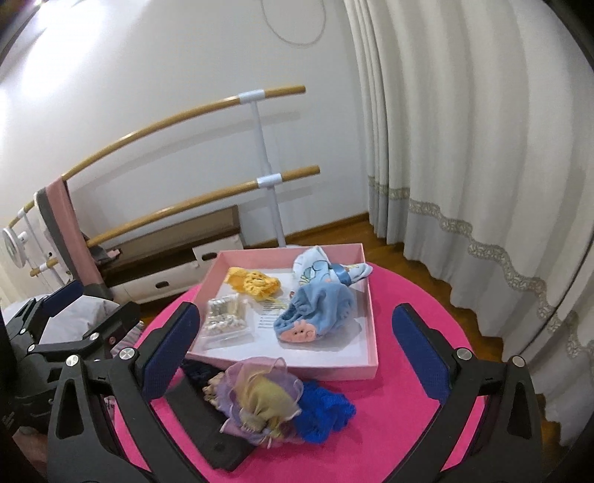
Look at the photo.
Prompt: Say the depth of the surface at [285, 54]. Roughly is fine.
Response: 1106 mm

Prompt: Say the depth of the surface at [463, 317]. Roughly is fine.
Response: 936 mm

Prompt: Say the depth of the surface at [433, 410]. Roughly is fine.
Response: 180 mm

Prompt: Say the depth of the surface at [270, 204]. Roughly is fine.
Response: 1307 mm

